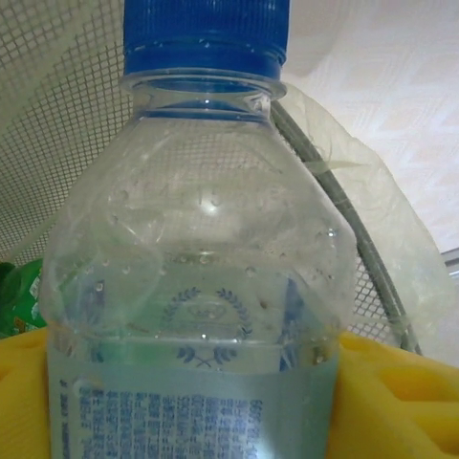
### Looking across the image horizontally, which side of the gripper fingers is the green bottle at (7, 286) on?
left

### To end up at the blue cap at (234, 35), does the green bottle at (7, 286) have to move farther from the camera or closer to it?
closer

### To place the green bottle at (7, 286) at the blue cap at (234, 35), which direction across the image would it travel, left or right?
right

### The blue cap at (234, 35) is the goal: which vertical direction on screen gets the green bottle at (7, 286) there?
up

